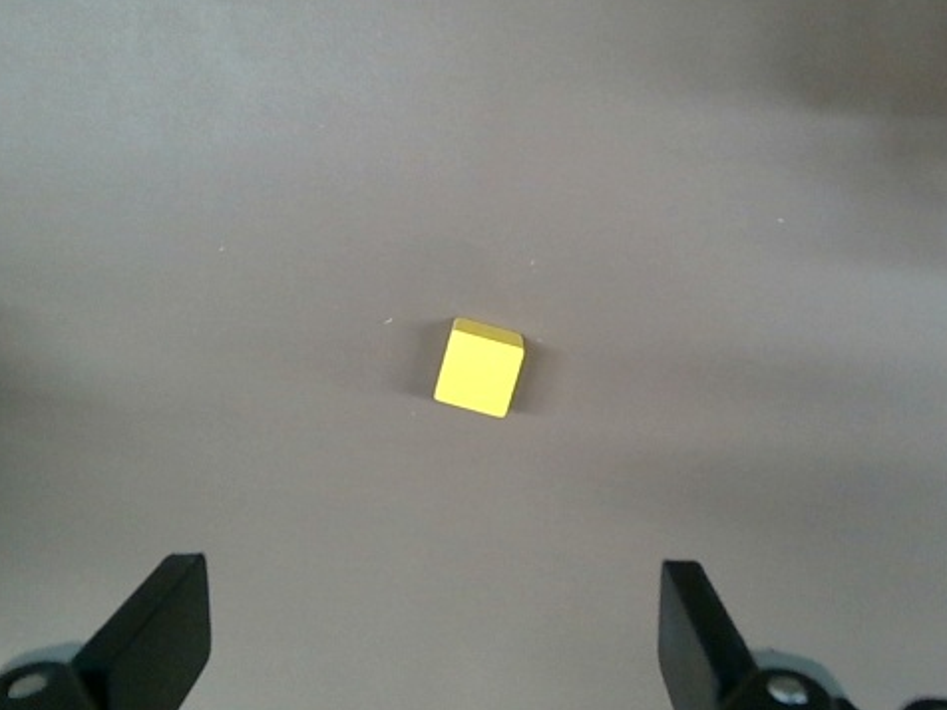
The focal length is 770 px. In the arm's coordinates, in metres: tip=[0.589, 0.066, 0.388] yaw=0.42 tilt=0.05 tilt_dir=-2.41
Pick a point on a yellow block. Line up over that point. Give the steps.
Yellow block: pixel (484, 355)
Going straight down, the gripper lands at: (499, 310)
Offset right in the image ≈ -0.008 m
Offset up in the image ≈ -0.023 m
Image right, in the arm's axes = (cos(yaw), sin(yaw)) = (cos(0.42), sin(0.42)) = (0.913, 0.408)
Image up, in the arm's axes = (-sin(yaw), cos(yaw)) = (-0.408, 0.913)
Move = offset right · image right + offset up · image up = -0.008 · (0.913, 0.408) + (-0.023) · (-0.408, 0.913) = (0.002, -0.024) m
Target = tip + move = (0.589, 0.066) + (0.002, -0.024) = (0.591, 0.042) m
Distance to move = √(0.002² + (-0.024)²) = 0.024 m
Already lined up (within 0.02 m)? 0.024 ≥ 0.02, so no
